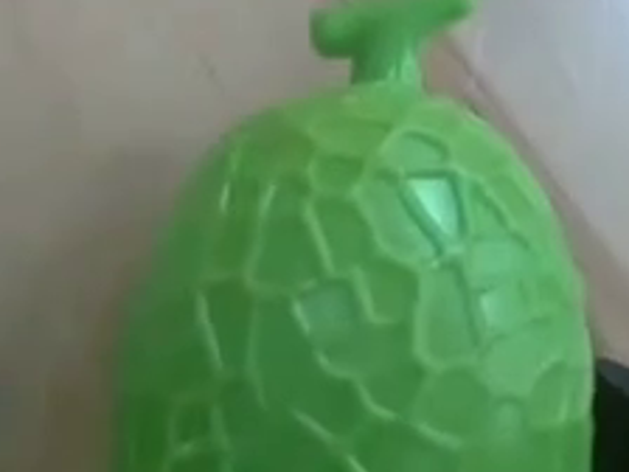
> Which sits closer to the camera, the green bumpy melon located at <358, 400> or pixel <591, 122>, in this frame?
the green bumpy melon located at <358, 400>
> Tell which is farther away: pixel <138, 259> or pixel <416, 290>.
pixel <138, 259>
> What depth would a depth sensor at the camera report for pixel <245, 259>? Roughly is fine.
86 mm
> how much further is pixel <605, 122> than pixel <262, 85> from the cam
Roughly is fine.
23 mm
